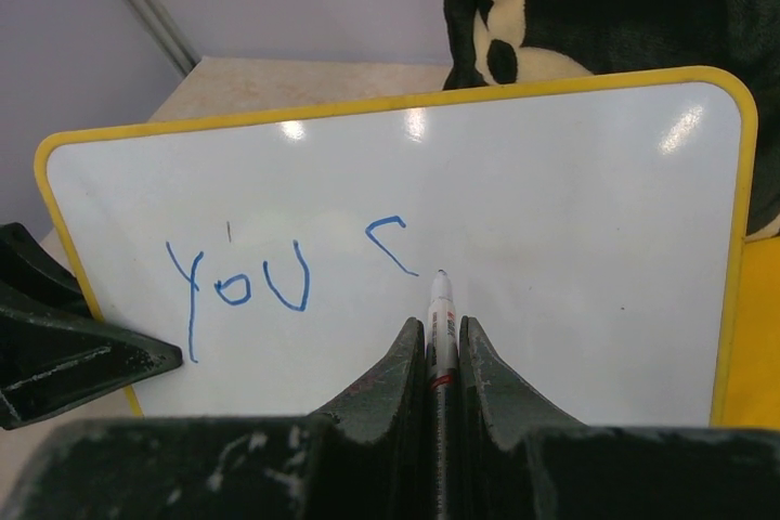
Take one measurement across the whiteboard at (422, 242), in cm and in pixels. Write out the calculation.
Real size ≈ 34.8 cm
Edges: (62, 237), (739, 247)
Size in pixels = √((739 − 62)² + (247 − 237)²) = 677 px
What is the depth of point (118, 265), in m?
0.256
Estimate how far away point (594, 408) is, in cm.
25.5
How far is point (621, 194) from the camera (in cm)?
20.7
